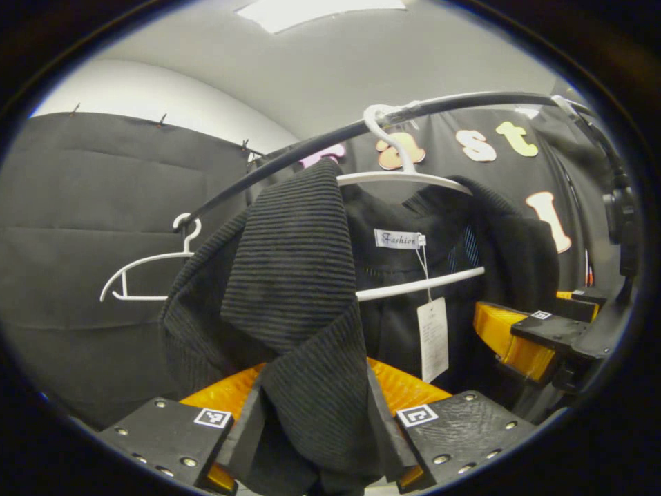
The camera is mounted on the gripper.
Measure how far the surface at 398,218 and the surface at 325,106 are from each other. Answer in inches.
Roughly 112.7 inches.

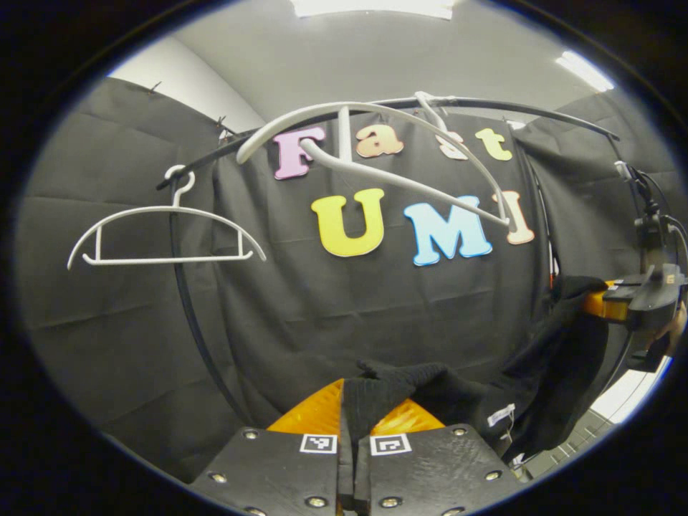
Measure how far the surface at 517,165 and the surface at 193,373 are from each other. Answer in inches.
Roughly 79.4 inches.

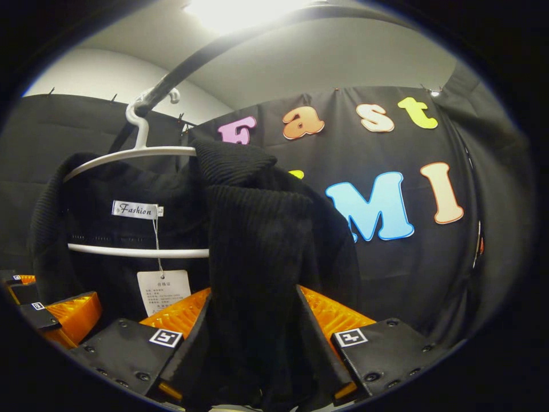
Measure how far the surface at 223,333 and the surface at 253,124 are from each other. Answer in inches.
Roughly 44.8 inches.

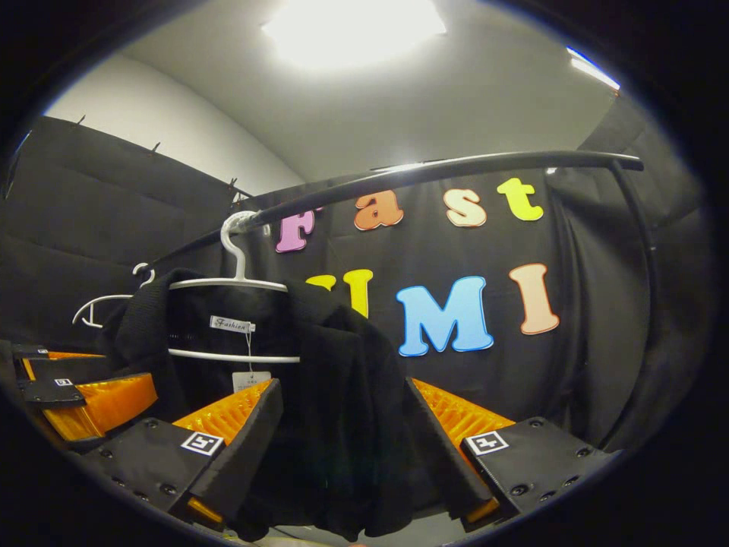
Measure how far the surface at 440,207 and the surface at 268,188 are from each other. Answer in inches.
Roughly 88.8 inches.

